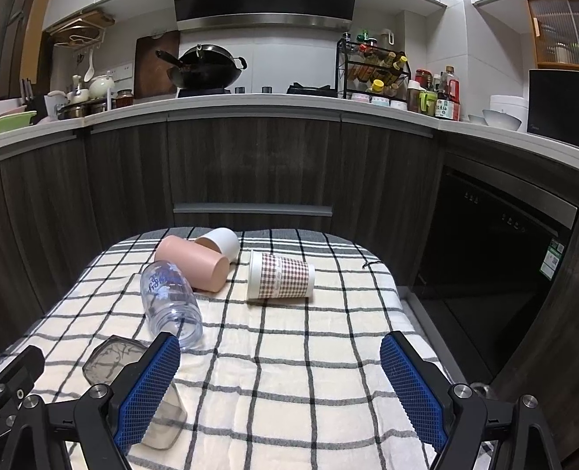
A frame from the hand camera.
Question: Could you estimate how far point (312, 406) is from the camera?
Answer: 8.9 inches.

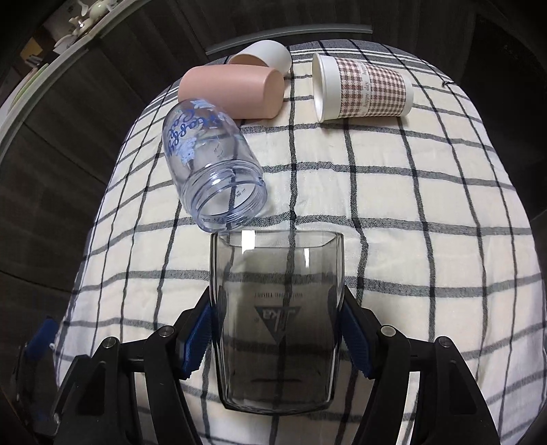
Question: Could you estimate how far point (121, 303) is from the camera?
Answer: 6.8 inches.

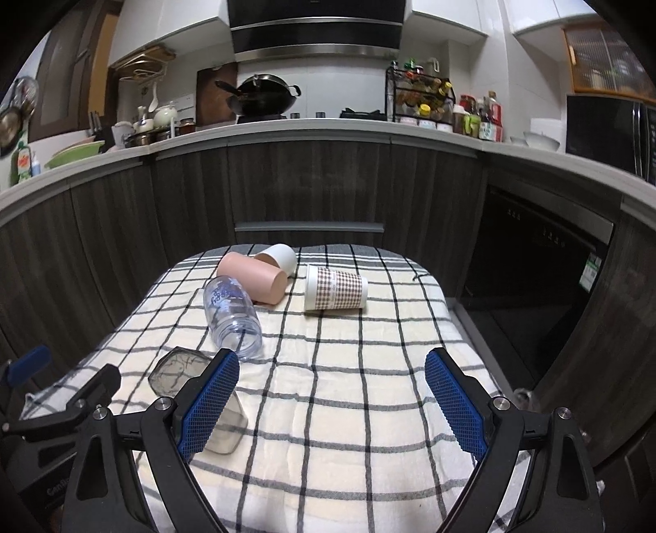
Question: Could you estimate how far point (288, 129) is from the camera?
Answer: 28.7 inches.

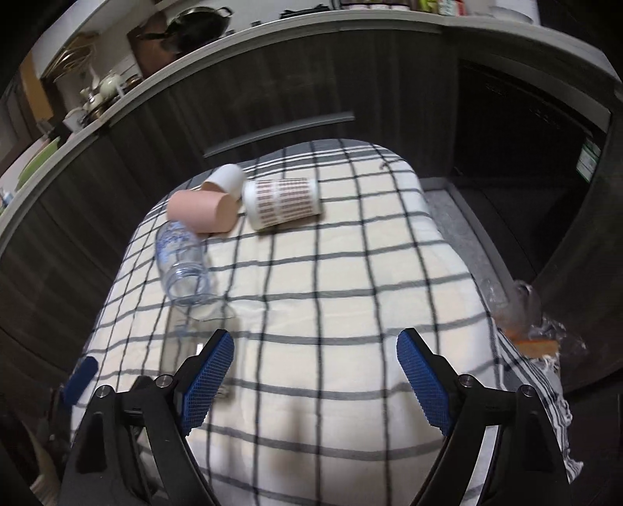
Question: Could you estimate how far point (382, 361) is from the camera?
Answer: 7.6 inches.

